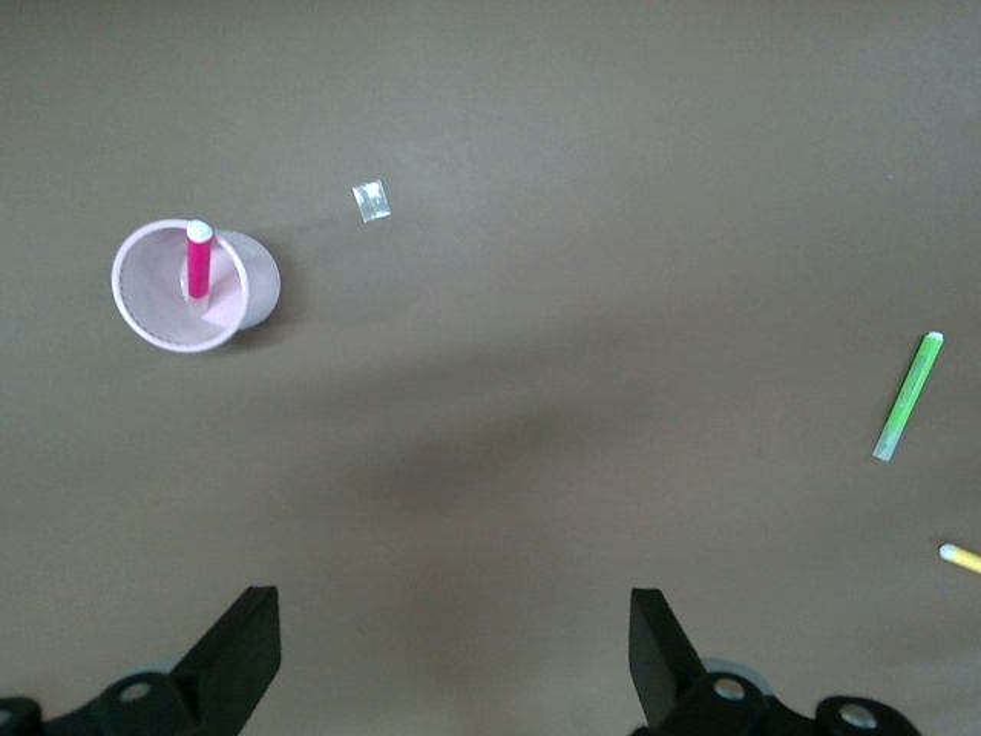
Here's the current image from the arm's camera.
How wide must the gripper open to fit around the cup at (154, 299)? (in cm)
Just about 11.7 cm.

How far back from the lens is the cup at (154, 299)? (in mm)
443 mm.

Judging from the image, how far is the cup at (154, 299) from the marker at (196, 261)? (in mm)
Around 64 mm.

